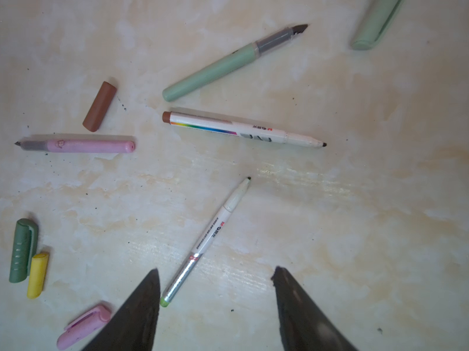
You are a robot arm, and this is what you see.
### If the image is revealed gradually from the bottom up, which of the dark green cap seen at 22,251 or the pink cap seen at 83,326 appears last?
The dark green cap.

### If the pink cap seen at 83,326 were knocked straight sideways toward the closer of the photo's left and right edges, which edge would it head for, left or right?
Left.

### If x runs from the photo's left edge rightward, is the dark green cap seen at 22,251's x minus the brown cap seen at 99,106's x positive?
No.

### For a person standing where the camera is and facing the same way, which hand, left or right, is farther from the dark green cap seen at 22,251?
Right.

### In a left-right mirrored copy of the photo, which side of the pink cap seen at 83,326 is the sage pen seen at 213,72 on, left or right?
Left.

### Which half of the photo could be discarded by mistake without losing the brown cap seen at 99,106, right or left?
Right.

